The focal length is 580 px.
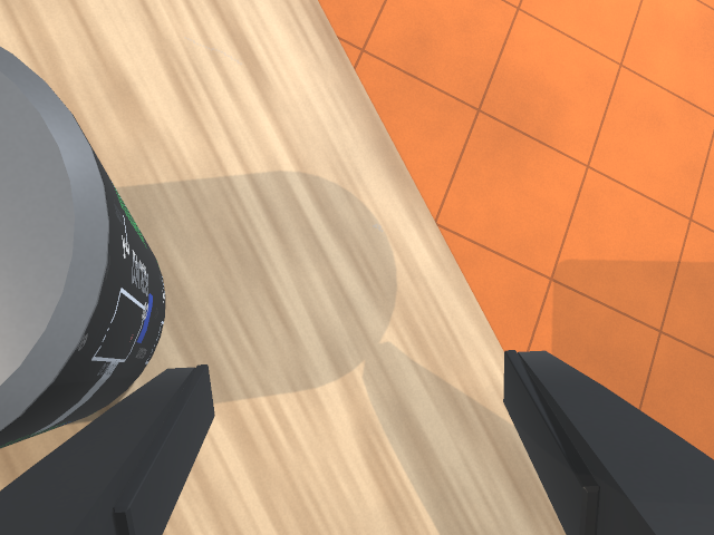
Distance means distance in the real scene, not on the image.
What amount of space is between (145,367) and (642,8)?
257 mm

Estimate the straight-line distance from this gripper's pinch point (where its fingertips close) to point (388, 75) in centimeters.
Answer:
14.9

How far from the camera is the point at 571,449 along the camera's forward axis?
0.082 metres

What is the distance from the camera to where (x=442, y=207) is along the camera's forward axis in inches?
8.83

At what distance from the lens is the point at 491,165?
23.2 centimetres

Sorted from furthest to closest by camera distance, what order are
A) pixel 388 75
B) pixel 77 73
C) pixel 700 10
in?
pixel 700 10 → pixel 388 75 → pixel 77 73

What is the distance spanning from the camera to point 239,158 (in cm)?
20.8

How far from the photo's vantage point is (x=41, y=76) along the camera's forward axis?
197 mm

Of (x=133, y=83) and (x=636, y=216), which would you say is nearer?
(x=133, y=83)

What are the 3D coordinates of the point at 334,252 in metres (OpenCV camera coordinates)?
(-0.008, -0.005, 0.210)

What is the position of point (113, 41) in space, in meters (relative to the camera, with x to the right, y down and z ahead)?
(-0.085, -0.079, 0.205)

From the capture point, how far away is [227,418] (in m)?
0.192

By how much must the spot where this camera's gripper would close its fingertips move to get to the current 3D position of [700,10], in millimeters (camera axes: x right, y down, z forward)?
(159, -142, 153)

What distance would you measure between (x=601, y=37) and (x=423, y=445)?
0.190m

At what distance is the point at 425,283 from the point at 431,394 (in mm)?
40

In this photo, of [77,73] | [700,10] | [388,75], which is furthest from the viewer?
[700,10]

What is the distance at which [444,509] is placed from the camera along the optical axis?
0.203m

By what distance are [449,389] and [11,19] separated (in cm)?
19.8

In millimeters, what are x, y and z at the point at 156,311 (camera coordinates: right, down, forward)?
(-56, 12, 164)

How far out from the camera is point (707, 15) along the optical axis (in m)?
0.271

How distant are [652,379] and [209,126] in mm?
196

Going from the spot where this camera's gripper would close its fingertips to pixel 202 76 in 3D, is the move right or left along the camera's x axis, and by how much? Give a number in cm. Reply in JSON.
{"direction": "left", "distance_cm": 5.5}

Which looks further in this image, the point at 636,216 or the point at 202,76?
the point at 636,216

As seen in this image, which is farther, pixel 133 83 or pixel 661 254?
pixel 661 254

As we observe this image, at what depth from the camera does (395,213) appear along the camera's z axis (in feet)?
0.714

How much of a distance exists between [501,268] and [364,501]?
0.325ft
